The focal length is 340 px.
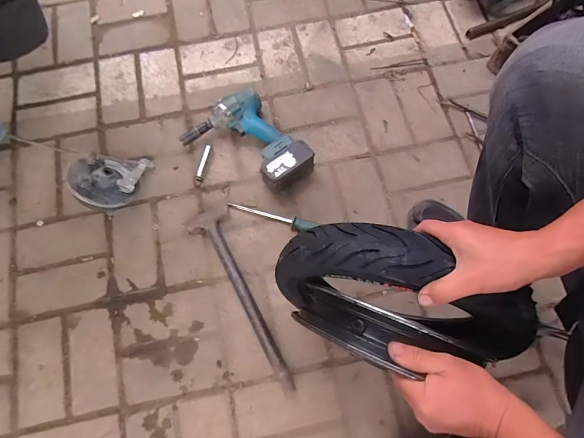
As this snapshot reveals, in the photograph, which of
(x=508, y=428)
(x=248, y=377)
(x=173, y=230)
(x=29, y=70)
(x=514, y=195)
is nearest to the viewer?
(x=508, y=428)

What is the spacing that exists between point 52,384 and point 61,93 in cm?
63.5

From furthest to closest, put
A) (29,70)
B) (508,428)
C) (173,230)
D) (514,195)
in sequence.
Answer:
(29,70) → (173,230) → (514,195) → (508,428)

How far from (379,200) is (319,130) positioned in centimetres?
21.2

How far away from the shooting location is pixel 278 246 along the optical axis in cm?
70.5

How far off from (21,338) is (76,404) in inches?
6.70

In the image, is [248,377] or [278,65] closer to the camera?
[248,377]

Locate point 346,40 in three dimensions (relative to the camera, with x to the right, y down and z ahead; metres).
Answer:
(0.135, -0.445, 0.842)

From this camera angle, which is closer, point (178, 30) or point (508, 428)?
point (508, 428)

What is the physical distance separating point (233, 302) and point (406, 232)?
0.417m

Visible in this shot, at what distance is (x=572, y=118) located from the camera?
0.319 meters

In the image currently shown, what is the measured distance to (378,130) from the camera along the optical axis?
0.779 metres

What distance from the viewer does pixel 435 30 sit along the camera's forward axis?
2.770 ft

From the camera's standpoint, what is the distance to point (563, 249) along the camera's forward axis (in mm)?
298

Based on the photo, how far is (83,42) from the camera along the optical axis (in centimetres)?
83.9

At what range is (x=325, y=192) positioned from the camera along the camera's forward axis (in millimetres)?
734

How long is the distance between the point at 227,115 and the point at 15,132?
49.0 cm

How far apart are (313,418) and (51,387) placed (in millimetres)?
492

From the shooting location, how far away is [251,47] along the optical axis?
827 millimetres

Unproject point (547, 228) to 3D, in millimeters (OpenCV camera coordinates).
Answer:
(239, 9, 314)

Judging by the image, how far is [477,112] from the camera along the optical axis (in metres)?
0.771

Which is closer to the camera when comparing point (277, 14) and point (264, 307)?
point (264, 307)

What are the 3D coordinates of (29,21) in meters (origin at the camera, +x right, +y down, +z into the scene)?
(-0.527, -0.396, 0.680)
